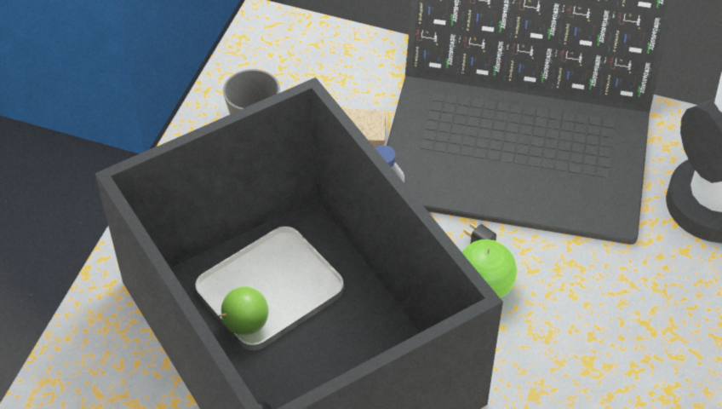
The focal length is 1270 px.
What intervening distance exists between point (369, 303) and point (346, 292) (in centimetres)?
3.5

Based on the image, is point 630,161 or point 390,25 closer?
point 630,161

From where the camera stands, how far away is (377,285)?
1653 millimetres

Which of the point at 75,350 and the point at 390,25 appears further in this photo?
the point at 390,25

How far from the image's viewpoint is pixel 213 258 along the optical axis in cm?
168.1

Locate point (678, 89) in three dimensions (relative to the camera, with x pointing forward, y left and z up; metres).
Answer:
(2.831, -0.706, 0.255)

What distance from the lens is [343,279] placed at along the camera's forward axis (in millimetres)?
1659

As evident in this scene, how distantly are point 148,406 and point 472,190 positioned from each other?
1.730 feet

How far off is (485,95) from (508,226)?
9.23 inches

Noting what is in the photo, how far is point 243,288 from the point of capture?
1577mm

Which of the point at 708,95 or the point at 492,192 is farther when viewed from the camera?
the point at 708,95

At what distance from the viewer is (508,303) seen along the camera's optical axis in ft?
5.376

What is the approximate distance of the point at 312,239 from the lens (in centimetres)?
170.1

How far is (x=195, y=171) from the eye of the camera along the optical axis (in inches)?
61.61

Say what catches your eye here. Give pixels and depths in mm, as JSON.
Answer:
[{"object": "laptop", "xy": [531, 111], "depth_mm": 1834}]

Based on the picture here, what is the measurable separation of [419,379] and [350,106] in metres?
0.579

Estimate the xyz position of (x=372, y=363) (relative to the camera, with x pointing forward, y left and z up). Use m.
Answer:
(1.325, -0.012, -0.166)

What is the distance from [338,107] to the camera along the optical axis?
1555mm
